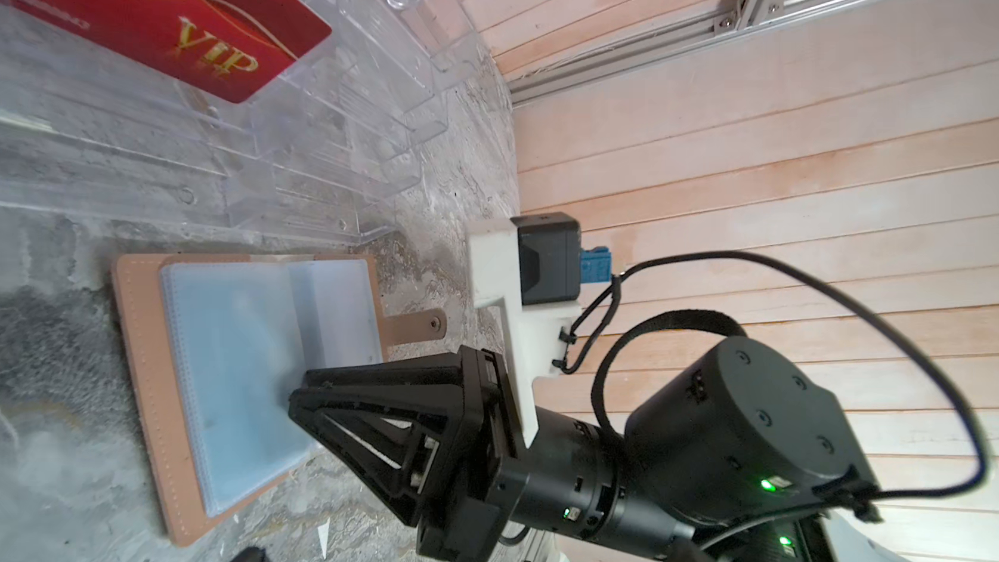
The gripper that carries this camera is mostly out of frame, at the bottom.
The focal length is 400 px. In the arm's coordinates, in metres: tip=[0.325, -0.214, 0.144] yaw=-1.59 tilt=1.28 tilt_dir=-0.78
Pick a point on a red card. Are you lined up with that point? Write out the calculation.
Red card: at (212, 23)
Spot straight below the gripper: (136, 527)
Error right in the image ≈ -0.044 m (measured parallel to the ground, though from here the point appears right of the landing spot)
Error up in the image ≈ 0.143 m
Image right, in the arm's axes = (cos(yaw), sin(yaw)) = (cos(-1.59), sin(-1.59)) = (-0.019, -1.000)
Image up, in the arm's axes = (-sin(yaw), cos(yaw)) = (1.000, -0.019)
Move = error right × image right + error up × image up = -0.044 × (-0.019, -1.000) + 0.143 × (1.000, -0.019) = (0.144, 0.041) m
Goal = tip + move = (0.325, -0.214) + (0.144, 0.041) = (0.469, -0.173) m
Distance to move = √(0.144² + 0.041²) = 0.150 m
Lined up (within 0.02 m)? 0.150 ≥ 0.02, so no
